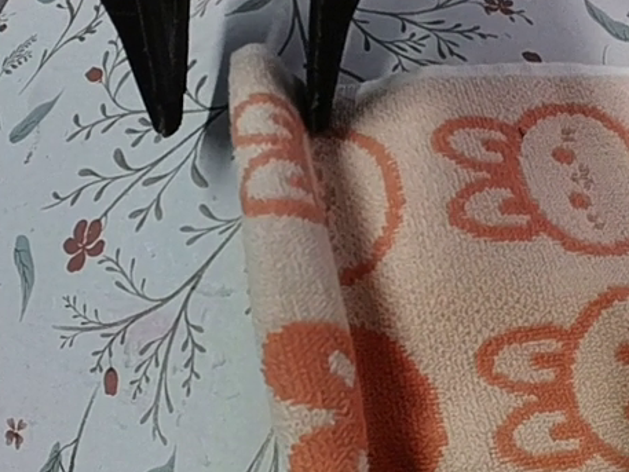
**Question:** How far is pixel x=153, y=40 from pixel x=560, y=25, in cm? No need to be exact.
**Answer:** around 15 centimetres

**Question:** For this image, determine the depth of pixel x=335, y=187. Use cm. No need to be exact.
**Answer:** around 13 centimetres

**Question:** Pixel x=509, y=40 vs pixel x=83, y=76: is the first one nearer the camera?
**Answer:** yes

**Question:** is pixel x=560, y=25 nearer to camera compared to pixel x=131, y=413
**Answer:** no

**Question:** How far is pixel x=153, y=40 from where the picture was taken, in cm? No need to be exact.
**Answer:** around 11 centimetres

